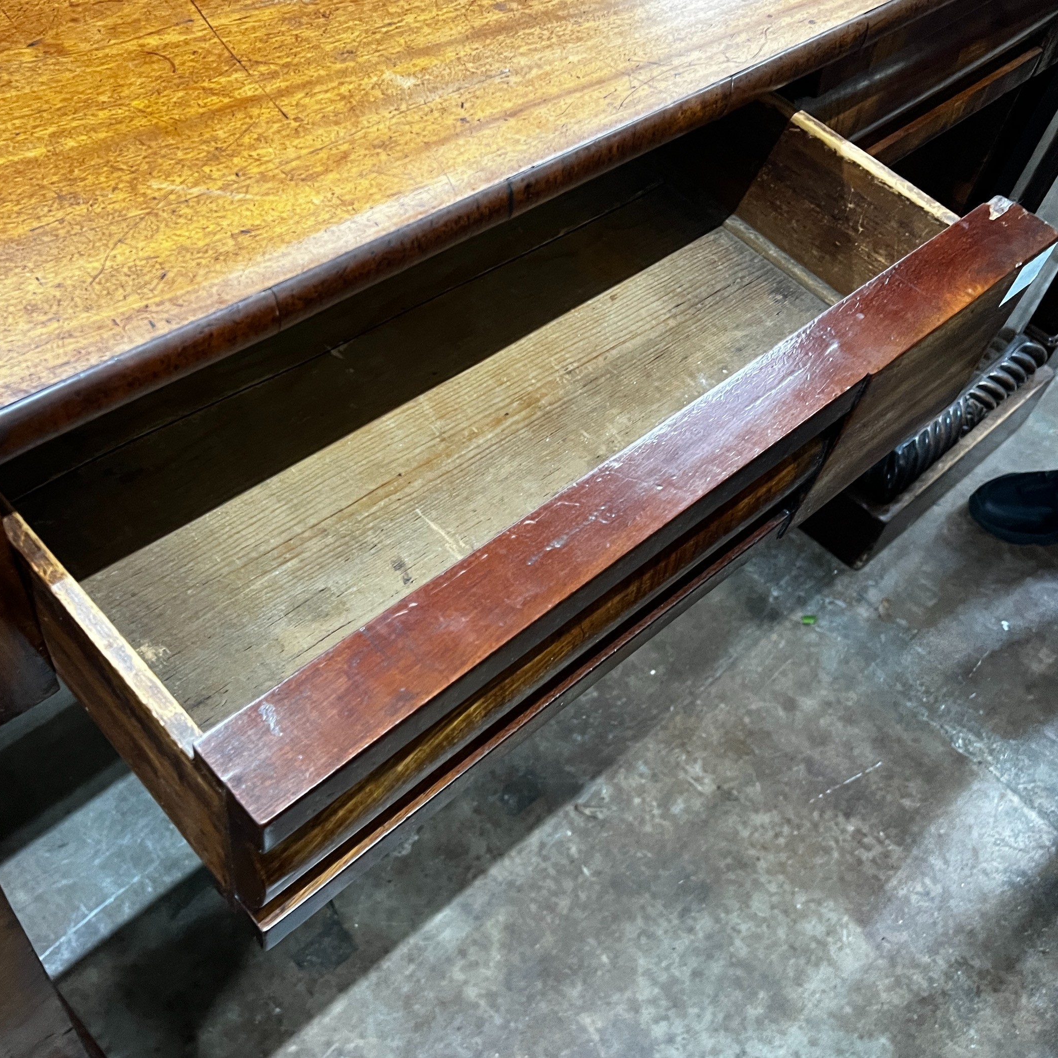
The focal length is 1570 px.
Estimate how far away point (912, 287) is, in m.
1.153
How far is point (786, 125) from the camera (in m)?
1.326
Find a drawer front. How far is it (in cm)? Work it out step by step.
Pixel: (570, 547)
Edge pixels: (182, 822), (1014, 209)
Apparent span = √((1014 − 182)² + (822 − 209)²) = 1033 px
True span ≈ 70.1 cm
Distance from the camera = focal length × true span / apparent span = 1570 × 70.1 / 1033 = 106.5 cm
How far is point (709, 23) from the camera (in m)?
1.223
